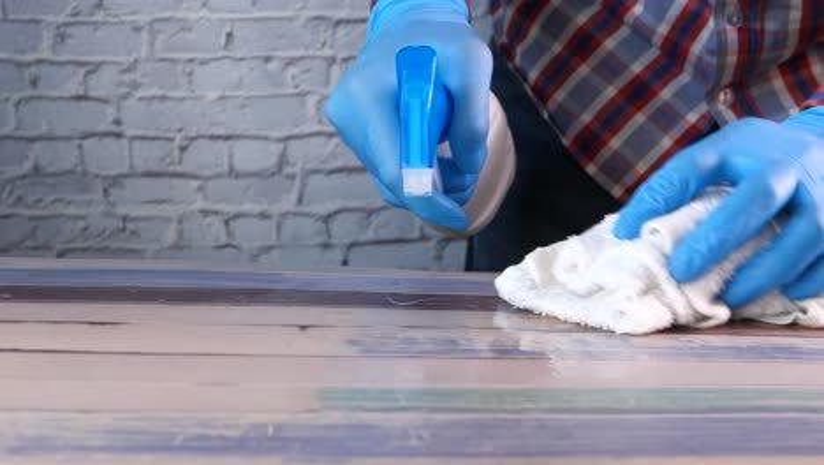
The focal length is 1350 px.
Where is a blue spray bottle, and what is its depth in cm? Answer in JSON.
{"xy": [421, 118], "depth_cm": 80.6}
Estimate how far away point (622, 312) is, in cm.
82.5
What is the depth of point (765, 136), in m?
0.853
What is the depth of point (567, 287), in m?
0.864
